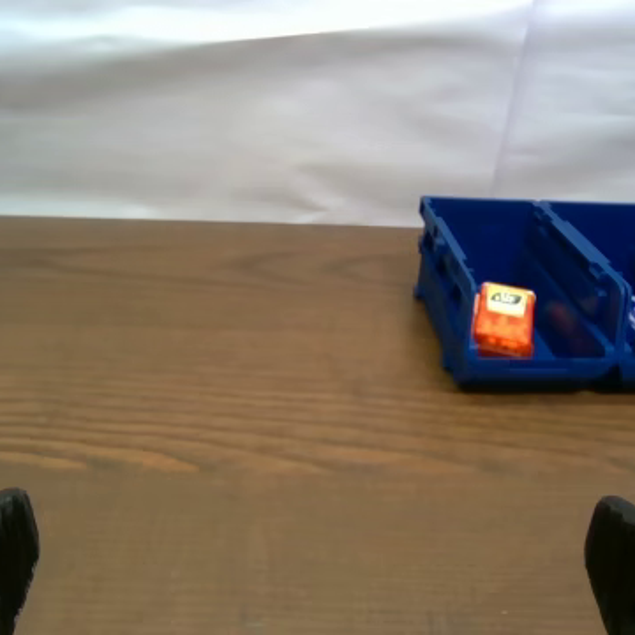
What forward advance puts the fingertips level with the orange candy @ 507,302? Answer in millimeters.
298 mm.
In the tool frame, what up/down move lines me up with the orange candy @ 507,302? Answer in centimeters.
Down 9.3 cm.
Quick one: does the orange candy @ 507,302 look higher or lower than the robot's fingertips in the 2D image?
Higher.
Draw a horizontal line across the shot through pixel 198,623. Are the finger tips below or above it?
Above.
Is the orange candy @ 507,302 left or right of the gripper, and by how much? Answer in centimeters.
Right 12.5 cm.
